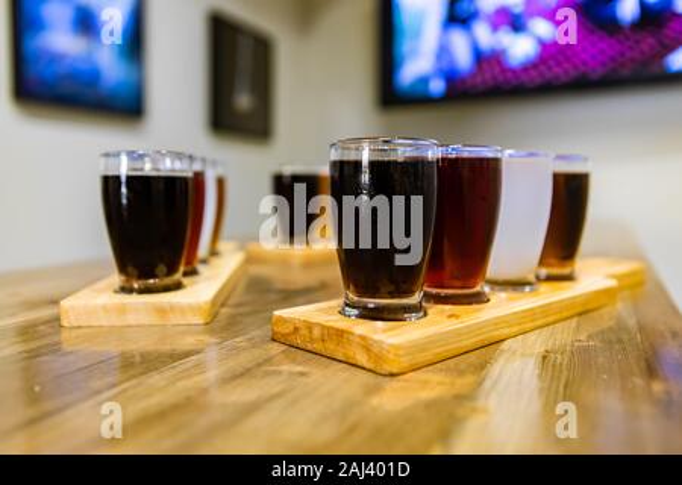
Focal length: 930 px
The glass of stout at (384,223) is roughly 5.9 cm across.
Along its longest axis, the glass of stout at (384,223) measures 11.0 cm.
The span of the amber beer glass at (464,223) along its longest direction is 10.5 cm.
